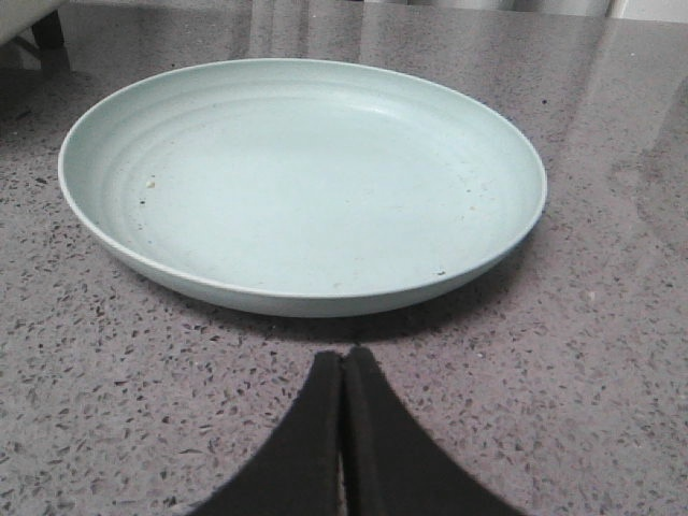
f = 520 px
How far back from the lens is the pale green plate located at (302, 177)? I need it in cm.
25.9 centimetres from the camera.

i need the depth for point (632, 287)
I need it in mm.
Roughly 219 millimetres from the viewpoint.

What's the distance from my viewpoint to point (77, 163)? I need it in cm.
Roughly 21.9 centimetres.

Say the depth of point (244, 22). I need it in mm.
469 millimetres from the camera.

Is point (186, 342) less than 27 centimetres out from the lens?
yes

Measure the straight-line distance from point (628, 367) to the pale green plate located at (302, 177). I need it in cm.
They're about 16.0 centimetres apart.

